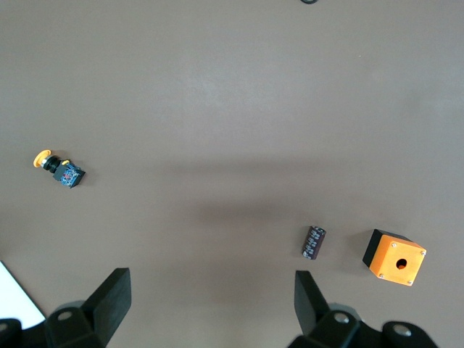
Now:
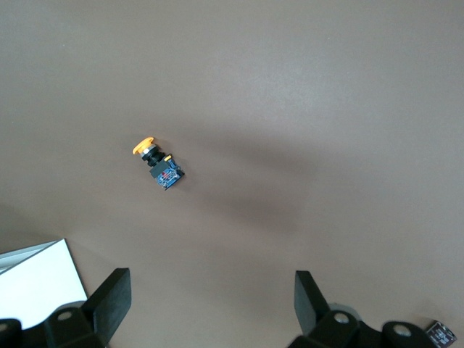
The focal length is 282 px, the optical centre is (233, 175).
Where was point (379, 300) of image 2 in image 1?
[267, 225]
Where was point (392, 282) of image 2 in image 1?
[271, 207]
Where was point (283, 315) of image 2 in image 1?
[202, 263]
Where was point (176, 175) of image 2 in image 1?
[75, 174]
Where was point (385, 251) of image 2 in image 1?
[256, 185]
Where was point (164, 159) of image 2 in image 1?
[62, 164]
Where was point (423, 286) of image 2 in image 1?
[293, 202]
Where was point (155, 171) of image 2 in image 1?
[57, 175]
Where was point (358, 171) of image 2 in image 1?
[213, 130]
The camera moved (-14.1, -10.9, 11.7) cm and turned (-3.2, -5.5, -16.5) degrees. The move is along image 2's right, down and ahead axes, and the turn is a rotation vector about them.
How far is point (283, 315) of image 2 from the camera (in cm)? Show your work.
Same point in image 1: (202, 263)
Lens distortion: small
With the camera's turn undone = (202, 263) rotated by (3.2, 5.5, 16.5) degrees = (208, 237)
Parallax in y = 237 − 315 = -78 px
Pixels from centre = 237 − 175 = 62 px
Depth = (focal length × move down − pixels from centre × move ahead) ÷ parallax = (282 × (-10.9) − 62 × 11.7) ÷ (-78) = (-3073.8 − 725.4) ÷ (-78) = -3799.2 ÷ (-78) = 48.7 cm
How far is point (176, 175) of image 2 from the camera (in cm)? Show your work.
Same point in image 1: (75, 174)
Lens distortion: small
With the camera's turn undone = (75, 174) rotated by (3.2, 5.5, 16.5) degrees = (116, 120)
Parallax in x = 116 − 176 = -60 px
Pixels from centre = 116 − 233 = -117 px
Depth = (focal length × move right − pixels from centre × move ahead) ÷ parallax = (282 × (-14.1) − (-117) × 11.7) ÷ (-60) = (-3976.2 − (-1368.9)) ÷ (-60) = -2607.3 ÷ (-60) = 43.5 cm
